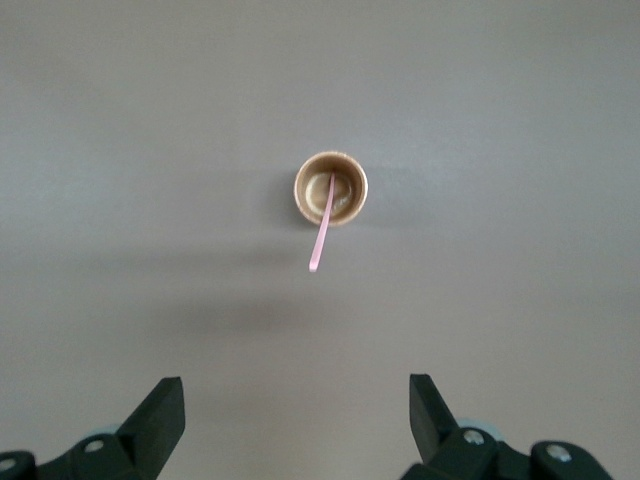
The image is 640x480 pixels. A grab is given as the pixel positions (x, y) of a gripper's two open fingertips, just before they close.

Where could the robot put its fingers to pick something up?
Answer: [[295, 212], [371, 195]]

